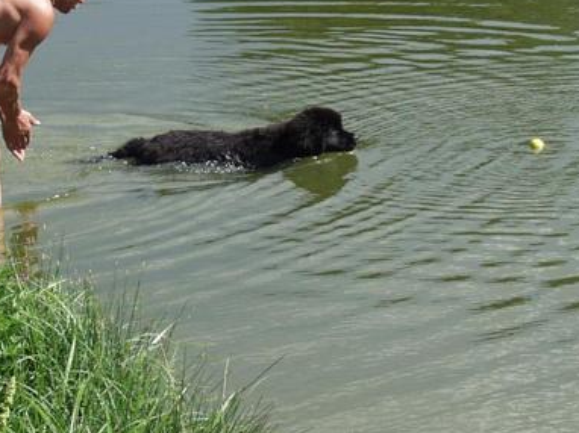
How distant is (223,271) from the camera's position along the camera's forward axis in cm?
821

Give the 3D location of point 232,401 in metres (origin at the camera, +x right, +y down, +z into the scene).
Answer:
(-0.21, 0.69, 6.32)

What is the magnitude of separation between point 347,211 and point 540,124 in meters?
1.85

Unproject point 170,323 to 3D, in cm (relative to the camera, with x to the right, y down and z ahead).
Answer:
(-53, 47, 747)

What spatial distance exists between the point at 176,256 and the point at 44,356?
2.80 meters

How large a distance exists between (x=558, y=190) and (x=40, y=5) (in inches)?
118

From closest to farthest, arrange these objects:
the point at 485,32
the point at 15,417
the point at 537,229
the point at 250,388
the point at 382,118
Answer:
the point at 15,417 → the point at 250,388 → the point at 537,229 → the point at 382,118 → the point at 485,32

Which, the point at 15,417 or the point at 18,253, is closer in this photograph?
the point at 15,417

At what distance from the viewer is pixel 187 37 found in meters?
13.5

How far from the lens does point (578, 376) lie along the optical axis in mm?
6798

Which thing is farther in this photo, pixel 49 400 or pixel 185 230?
pixel 185 230

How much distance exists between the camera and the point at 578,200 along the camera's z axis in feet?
29.8

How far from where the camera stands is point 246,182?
387 inches

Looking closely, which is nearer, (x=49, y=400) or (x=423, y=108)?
(x=49, y=400)

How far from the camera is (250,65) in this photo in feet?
41.4

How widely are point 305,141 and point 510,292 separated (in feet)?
8.28

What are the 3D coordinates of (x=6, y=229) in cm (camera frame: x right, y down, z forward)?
(-154, 7, 913)

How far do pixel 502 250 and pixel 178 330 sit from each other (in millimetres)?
1826

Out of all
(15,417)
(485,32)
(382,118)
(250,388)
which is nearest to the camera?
(15,417)

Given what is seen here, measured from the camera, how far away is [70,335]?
5938 millimetres

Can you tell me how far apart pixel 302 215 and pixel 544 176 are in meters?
1.42

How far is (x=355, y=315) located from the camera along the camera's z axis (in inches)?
297

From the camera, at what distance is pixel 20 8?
8.79 meters
